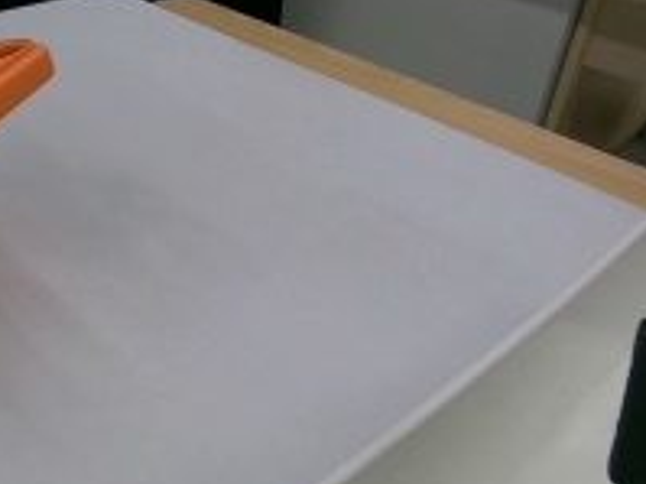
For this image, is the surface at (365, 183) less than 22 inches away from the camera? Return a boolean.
true
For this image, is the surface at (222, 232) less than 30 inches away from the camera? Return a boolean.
true
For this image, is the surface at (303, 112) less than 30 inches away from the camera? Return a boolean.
true
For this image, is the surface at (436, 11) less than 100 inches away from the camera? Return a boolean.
true
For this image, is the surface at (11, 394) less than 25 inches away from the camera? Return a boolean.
true
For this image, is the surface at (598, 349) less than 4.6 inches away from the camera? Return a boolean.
false
